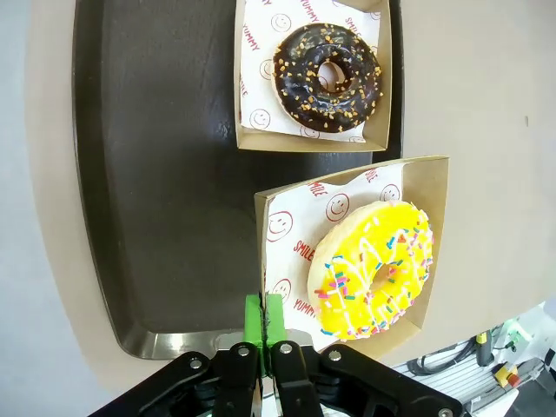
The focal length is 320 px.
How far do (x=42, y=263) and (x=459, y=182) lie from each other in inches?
18.85

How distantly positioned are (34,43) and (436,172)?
35.4 centimetres

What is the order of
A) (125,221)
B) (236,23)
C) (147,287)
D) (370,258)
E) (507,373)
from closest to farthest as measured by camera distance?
(370,258) < (236,23) < (125,221) < (147,287) < (507,373)

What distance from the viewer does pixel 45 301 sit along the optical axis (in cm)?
27.8

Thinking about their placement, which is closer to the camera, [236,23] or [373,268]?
[373,268]

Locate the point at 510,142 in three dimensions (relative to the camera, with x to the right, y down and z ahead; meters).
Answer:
(0.325, -0.098, 0.336)

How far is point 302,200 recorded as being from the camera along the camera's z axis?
0.153 metres

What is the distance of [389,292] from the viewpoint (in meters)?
0.180

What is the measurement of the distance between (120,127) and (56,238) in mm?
131

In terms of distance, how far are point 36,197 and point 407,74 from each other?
39.2 cm

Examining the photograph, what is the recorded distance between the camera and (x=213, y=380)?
9.5 cm

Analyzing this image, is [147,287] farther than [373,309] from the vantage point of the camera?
Yes

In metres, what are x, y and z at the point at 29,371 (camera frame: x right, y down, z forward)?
(-0.336, 0.217, 0.303)

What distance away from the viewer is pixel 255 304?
137mm

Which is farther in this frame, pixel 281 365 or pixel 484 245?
pixel 484 245

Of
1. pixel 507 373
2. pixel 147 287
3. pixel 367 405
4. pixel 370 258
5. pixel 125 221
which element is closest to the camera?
pixel 367 405

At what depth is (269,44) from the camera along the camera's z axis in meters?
0.241

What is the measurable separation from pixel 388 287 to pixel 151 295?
0.230 metres

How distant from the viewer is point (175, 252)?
289mm

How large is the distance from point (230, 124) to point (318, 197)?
5.50 inches

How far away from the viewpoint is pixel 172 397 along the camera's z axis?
0.284ft

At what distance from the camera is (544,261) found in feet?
1.436

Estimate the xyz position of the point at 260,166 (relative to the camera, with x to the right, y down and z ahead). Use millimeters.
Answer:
(-11, -43, 279)
